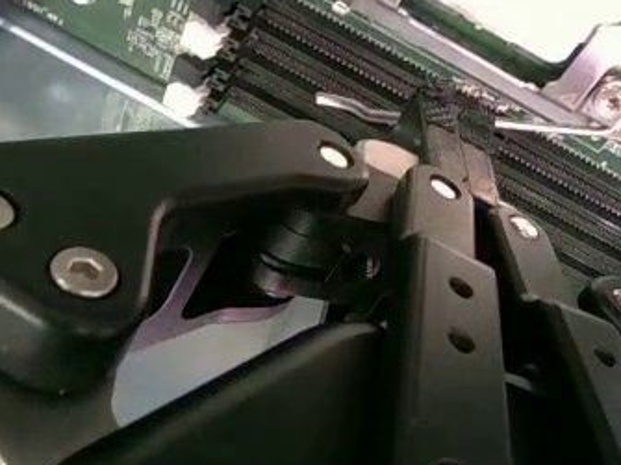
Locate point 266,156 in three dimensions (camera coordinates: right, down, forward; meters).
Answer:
(-0.006, -0.011, 0.106)

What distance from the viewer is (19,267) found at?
0.237 feet

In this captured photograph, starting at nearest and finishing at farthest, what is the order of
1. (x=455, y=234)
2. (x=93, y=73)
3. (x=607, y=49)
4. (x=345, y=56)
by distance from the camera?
(x=455, y=234) → (x=607, y=49) → (x=345, y=56) → (x=93, y=73)

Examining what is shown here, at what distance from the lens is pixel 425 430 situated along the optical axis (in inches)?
2.73

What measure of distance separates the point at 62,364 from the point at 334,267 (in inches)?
2.06

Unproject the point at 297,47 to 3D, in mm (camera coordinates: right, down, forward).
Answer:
(-3, -48, 190)

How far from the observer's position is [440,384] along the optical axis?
0.248 ft

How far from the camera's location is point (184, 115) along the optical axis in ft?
0.653

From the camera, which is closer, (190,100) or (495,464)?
(495,464)

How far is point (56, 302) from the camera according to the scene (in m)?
0.071

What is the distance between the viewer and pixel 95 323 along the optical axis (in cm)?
7.1

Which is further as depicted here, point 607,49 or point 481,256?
point 607,49

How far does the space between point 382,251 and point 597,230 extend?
0.107 metres

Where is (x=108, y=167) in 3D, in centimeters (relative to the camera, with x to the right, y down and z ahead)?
(-2.4, -0.8, 8.9)

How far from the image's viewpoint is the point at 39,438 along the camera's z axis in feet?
0.230

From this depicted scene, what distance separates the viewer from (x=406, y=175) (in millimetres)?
124

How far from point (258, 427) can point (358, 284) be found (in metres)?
0.044

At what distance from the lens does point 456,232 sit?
0.111 m

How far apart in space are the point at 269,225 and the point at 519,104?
96 millimetres

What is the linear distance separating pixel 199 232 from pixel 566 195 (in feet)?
0.418

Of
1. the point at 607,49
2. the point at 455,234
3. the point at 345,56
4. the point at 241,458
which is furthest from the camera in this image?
the point at 345,56

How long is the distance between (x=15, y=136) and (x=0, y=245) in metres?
0.130

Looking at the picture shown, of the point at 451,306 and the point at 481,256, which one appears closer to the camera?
the point at 451,306
